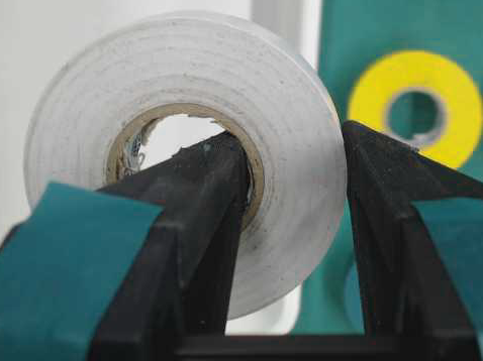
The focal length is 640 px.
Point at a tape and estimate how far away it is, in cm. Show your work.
Position in the image: (417, 71)
Endpoints: (365, 72), (482, 130)
Span in pixels = √((482 - 365)² + (130 - 72)²) = 131 px
Real span ≈ 7.4 cm
Depth = focal length · real span / span in pixels = 640 · 7.4 / 131 = 36.2 cm
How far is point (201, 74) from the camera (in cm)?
13.8
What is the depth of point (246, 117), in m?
0.141
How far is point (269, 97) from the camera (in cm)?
14.0
